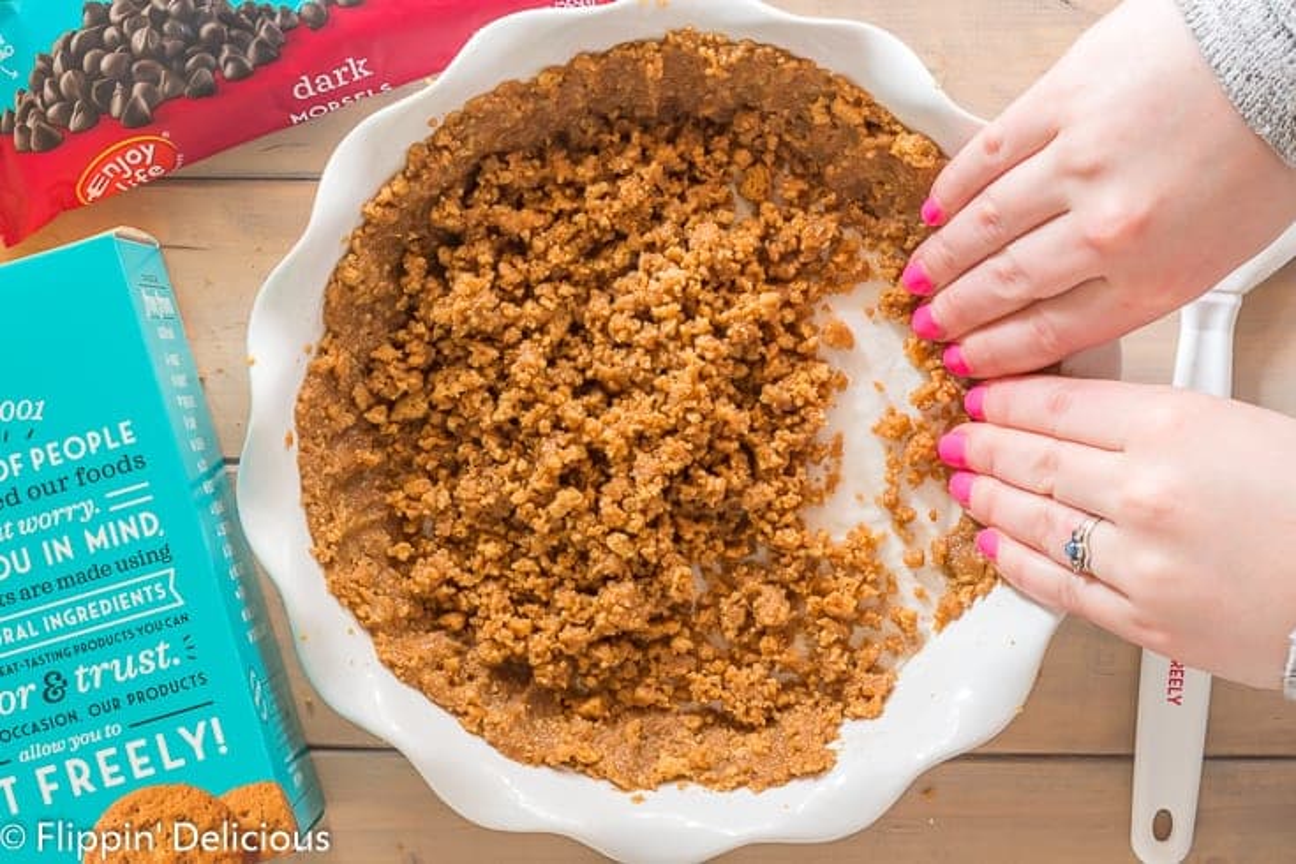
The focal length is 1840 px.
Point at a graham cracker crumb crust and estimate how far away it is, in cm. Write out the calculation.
Location: (630, 417)
Endpoints: (614, 782), (646, 46)
Span in pixels = sqrt((646 - 614)^2 + (782 - 46)^2) = 737 px
Physical span: about 23.0 cm
Distance from the camera = focal length * physical span / span in pixels = 1840 * 23.0 / 737 = 57.4 cm
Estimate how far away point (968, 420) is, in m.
0.583
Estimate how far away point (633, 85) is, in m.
0.565
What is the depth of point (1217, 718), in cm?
61.7
